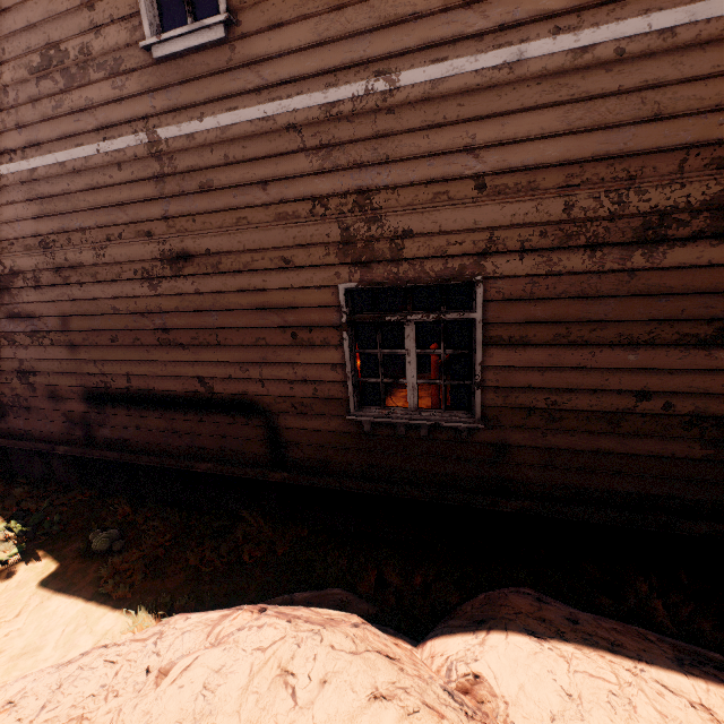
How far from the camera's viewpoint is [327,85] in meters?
3.25

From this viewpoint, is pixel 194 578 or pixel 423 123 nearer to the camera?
pixel 423 123

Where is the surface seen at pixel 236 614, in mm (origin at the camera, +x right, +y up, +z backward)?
(-972, -1966, -2814)

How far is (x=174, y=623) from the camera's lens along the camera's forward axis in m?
2.93

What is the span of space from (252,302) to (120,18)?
3.03 m

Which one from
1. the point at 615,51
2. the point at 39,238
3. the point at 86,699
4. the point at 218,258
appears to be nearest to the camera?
the point at 86,699

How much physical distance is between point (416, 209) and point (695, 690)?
155 inches

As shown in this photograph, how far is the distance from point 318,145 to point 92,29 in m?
2.77

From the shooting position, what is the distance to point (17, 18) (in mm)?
3947

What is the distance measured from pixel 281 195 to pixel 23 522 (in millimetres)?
6056

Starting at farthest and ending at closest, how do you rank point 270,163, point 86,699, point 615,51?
point 270,163
point 615,51
point 86,699

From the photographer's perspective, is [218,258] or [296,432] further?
[296,432]

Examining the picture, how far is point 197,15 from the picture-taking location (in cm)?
748

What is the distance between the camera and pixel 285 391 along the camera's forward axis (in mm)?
4371

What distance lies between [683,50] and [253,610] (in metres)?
5.17

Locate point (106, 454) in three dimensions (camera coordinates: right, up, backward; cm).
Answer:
(-394, -142, -559)

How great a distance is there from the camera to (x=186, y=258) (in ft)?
13.9

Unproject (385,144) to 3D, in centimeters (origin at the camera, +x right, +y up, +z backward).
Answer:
(21, 196, -325)

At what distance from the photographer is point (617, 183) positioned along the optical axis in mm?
2855

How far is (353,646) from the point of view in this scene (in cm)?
196

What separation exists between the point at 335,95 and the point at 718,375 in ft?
13.4

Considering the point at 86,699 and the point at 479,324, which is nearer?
the point at 86,699

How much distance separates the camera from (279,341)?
4.18 metres
